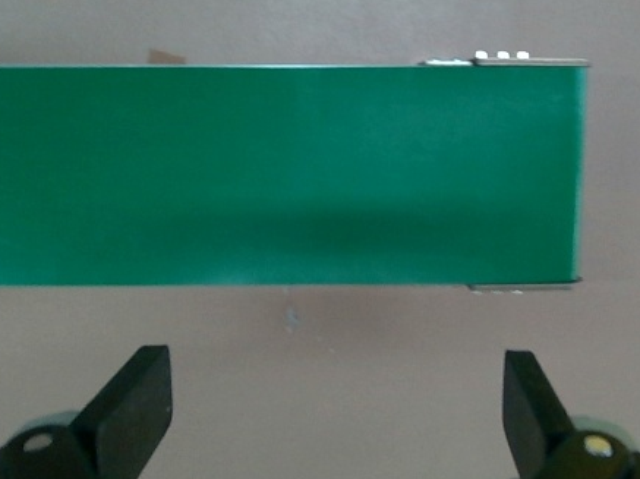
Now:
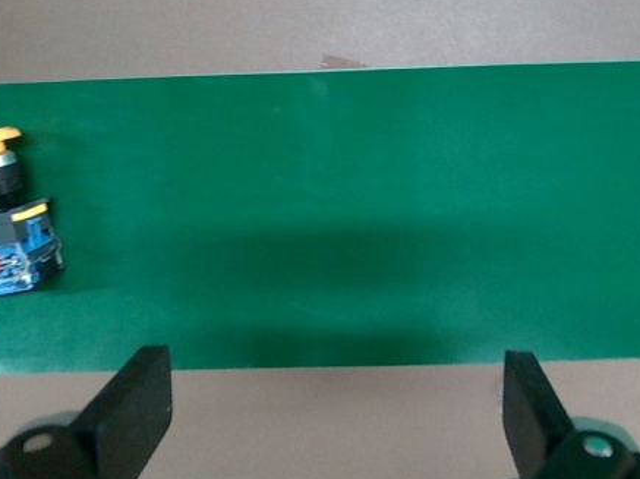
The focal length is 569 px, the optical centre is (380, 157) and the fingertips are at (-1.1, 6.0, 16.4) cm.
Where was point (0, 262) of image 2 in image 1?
out of view
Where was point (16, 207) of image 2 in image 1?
out of view
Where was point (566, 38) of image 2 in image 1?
[341, 43]
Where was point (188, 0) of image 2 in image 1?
[39, 0]
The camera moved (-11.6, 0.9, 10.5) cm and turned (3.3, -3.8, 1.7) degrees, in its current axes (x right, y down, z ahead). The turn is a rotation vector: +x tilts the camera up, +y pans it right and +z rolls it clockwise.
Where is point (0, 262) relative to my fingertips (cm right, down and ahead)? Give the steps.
In image 1: out of view, so can't triangulate
Depth ≈ 26.6 cm
Right of the camera ≈ -18.0 cm
Down from the camera ≈ 5.0 cm
Offset = (right, down, depth) − fingertips = (-18.0, 5.0, 26.6) − (-1.1, 6.0, 16.4) = (-16.9, -1.0, 10.2) cm
Would the fingertips close on that exact spot? no
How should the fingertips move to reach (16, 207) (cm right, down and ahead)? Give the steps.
In image 1: out of view, so can't triangulate
Depth ≈ 27.3 cm
Right of the camera = (x − centre x) × depth ÷ focal length = (16 − 380) × 27.3 ÷ 569 = -17.5 cm
Down from the camera = (y − centre y) × depth ÷ focal length = (207 − 157) × 27.3 ÷ 569 = 2.4 cm
Offset = (right, down, depth) − fingertips = (-17.5, 2.4, 27.3) − (-1.1, 6.0, 16.4) = (-16.4, -3.6, 10.9) cm
Would the fingertips close on that exact spot? no
